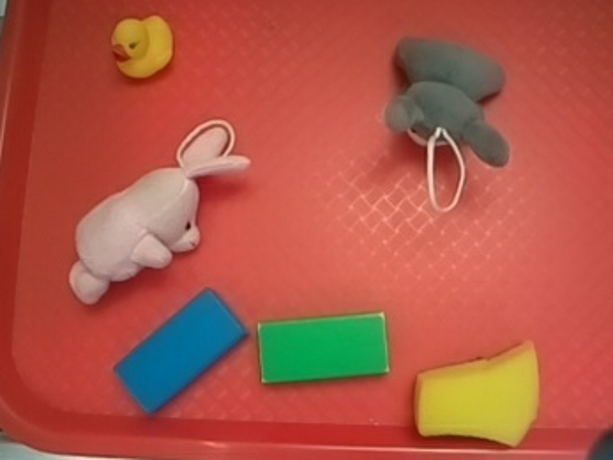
| the yellow duck near (140,39) physical width | 3.1 centimetres |
